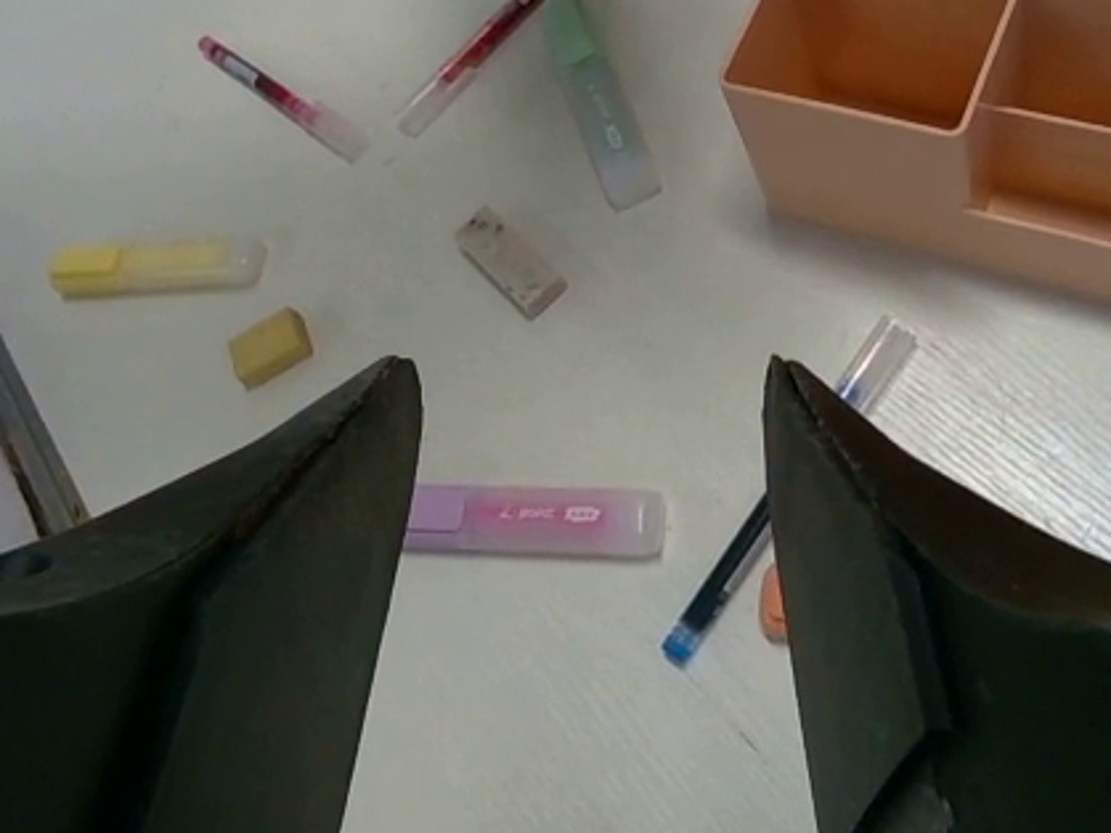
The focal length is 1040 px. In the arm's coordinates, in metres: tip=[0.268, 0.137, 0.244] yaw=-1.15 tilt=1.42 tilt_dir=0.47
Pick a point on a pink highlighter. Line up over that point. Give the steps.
Pink highlighter: pixel (454, 518)
Spot straight below the gripper: (814, 655)
Error right in the image ~ -0.128 m
Error up in the image ~ 0.052 m
Image right, in the arm's axes = (cos(yaw), sin(yaw)) = (cos(-1.15), sin(-1.15)) = (0.408, -0.913)
Image up, in the arm's axes = (-sin(yaw), cos(yaw)) = (0.913, 0.408)
Move = error right * image right + error up * image up = -0.128 * (0.408, -0.913) + 0.052 * (0.913, 0.408) = (-0.005, 0.138) m
Target = tip + move = (0.268, 0.137) + (-0.005, 0.138) = (0.263, 0.275) m
Length of the move = sqrt((-0.005)**2 + 0.138**2) = 0.138 m
Lined up to begin with (within 0.02 m)? 0.138 >= 0.02, so no
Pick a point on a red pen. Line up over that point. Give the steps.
Red pen: pixel (441, 91)
Spot straight below the gripper: (814, 655)
Error right in the image ~ -0.159 m
Error up in the image ~ 0.264 m
Image right, in the arm's axes = (cos(yaw), sin(yaw)) = (cos(-1.15), sin(-1.15)) = (0.408, -0.913)
Image up, in the arm's axes = (-sin(yaw), cos(yaw)) = (0.913, 0.408)
Move = error right * image right + error up * image up = -0.159 * (0.408, -0.913) + 0.264 * (0.913, 0.408) = (0.176, 0.253) m
Target = tip + move = (0.268, 0.137) + (0.176, 0.253) = (0.444, 0.390) m
Length of the move = sqrt(0.176**2 + 0.253**2) = 0.308 m
Lined up to begin with (within 0.02 m)? 0.308 >= 0.02, so no
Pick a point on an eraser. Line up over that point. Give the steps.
Eraser: pixel (502, 253)
Spot straight below the gripper: (814, 655)
Error right in the image ~ -0.118 m
Error up in the image ~ 0.165 m
Image right, in the arm's axes = (cos(yaw), sin(yaw)) = (cos(-1.15), sin(-1.15)) = (0.408, -0.913)
Image up, in the arm's axes = (-sin(yaw), cos(yaw)) = (0.913, 0.408)
Move = error right * image right + error up * image up = -0.118 * (0.408, -0.913) + 0.165 * (0.913, 0.408) = (0.103, 0.175) m
Target = tip + move = (0.268, 0.137) + (0.103, 0.175) = (0.371, 0.312) m
Length of the move = sqrt(0.103**2 + 0.175**2) = 0.203 m
Lined up to begin with (within 0.02 m)? 0.203 >= 0.02, so no
